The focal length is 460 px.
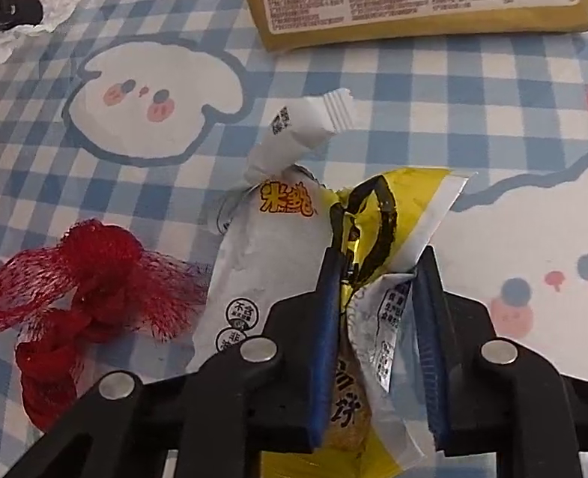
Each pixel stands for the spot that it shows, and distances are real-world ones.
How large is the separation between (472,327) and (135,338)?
121mm

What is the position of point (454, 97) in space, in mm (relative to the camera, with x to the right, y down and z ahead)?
(63, -55, 168)

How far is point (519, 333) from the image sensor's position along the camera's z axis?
0.13 meters

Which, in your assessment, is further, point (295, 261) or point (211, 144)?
point (211, 144)

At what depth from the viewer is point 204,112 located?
192 millimetres

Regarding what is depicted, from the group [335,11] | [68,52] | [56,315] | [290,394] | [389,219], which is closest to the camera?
[290,394]

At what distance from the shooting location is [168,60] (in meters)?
0.21

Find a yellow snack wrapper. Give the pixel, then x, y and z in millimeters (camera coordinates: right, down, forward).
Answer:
(374, 232), at (19, -1, 111)

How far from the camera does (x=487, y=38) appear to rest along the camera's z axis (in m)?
0.18

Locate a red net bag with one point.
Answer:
(85, 298)

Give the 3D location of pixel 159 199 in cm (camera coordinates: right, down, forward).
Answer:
(-5.4, -1.4, 17.9)

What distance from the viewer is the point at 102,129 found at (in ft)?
0.66

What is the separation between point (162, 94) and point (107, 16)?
92 millimetres

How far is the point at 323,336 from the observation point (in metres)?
0.09

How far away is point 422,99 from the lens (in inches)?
6.73

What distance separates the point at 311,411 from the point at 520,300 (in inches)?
3.69

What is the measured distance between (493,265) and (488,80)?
0.08m

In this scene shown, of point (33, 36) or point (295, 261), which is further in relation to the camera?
point (33, 36)

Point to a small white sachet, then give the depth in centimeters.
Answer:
[307, 127], 11.0 centimeters

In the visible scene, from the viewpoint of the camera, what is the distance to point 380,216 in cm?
11.2
